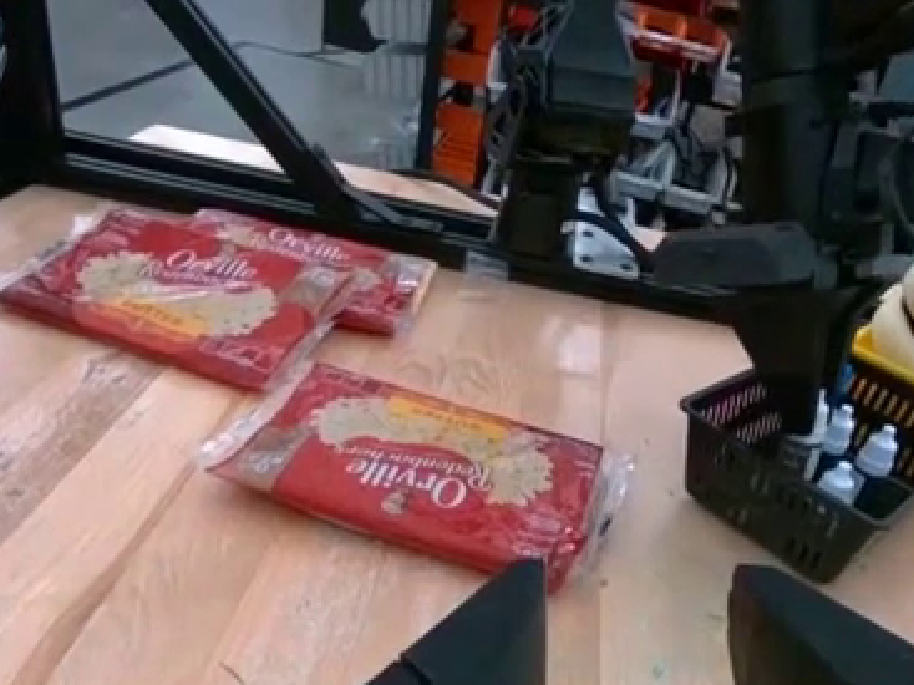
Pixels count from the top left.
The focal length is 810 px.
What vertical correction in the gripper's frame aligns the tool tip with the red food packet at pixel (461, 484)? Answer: Go 0.083 metres down.
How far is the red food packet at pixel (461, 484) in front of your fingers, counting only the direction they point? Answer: About 0.237 metres, forward only.
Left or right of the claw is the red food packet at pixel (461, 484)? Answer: Left!
